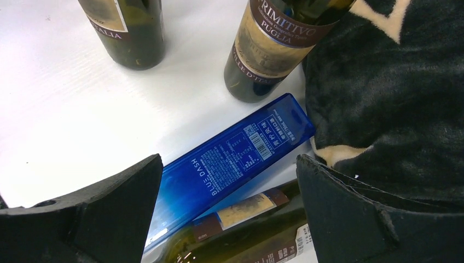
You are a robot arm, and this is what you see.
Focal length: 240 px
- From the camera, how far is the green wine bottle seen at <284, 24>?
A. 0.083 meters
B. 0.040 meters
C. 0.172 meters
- C.
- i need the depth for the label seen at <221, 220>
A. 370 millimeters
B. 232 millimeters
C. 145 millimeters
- B.
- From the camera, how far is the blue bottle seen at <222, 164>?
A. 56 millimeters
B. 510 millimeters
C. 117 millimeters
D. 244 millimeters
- D.
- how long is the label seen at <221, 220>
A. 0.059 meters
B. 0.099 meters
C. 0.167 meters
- B.
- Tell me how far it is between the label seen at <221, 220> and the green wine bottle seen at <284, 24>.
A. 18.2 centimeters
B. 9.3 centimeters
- A.
